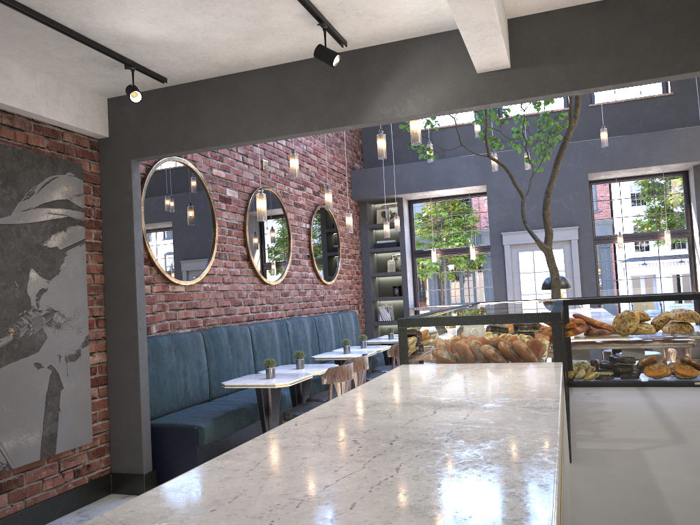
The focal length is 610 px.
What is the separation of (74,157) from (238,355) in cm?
251

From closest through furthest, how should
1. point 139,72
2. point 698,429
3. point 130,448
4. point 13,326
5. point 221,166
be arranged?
1. point 698,429
2. point 13,326
3. point 139,72
4. point 130,448
5. point 221,166

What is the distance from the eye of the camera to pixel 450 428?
3.38 feet

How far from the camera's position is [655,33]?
3.40 m

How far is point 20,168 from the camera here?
3.94 m

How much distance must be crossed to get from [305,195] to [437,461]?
776cm

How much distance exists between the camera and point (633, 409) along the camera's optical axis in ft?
8.19

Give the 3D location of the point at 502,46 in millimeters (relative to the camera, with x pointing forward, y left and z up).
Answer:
(3329, -835, 1216)

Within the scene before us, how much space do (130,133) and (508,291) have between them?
6450 millimetres

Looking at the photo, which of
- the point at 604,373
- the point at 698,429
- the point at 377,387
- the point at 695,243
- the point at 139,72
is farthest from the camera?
the point at 695,243

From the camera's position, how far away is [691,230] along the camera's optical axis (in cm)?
923

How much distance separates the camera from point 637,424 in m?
2.24

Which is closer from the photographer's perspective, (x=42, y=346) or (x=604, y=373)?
(x=604, y=373)

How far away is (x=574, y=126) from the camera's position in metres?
4.77

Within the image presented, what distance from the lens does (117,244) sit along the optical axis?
460 centimetres

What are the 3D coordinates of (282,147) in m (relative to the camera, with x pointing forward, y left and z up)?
(7.83, 0.87, 1.56)

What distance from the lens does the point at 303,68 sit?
4115 mm

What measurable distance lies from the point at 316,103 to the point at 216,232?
8.02 feet

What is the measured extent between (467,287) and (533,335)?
8640mm

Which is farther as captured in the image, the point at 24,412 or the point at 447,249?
the point at 447,249

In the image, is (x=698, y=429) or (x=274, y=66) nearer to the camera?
(x=698, y=429)

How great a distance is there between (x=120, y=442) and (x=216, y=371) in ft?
4.12

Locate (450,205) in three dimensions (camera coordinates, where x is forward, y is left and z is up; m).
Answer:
(10.50, -1.75, 1.09)
